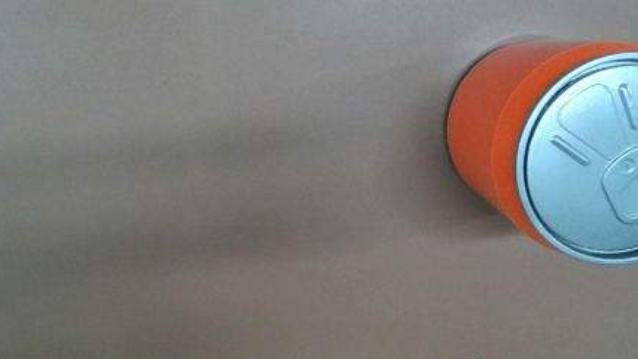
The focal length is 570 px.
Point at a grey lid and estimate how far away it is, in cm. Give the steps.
Location: (624, 148)
Edge pixels: (624, 53), (624, 263)
Size in the image = 263 - 53 = 210 px
Actual size ≈ 16.6 cm
Distance = focal length · actual size / size in the image = 570 · 16.6 / 210 = 45.1 cm
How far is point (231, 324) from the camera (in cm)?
65.8
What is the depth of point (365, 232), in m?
0.634
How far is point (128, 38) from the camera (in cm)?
58.7
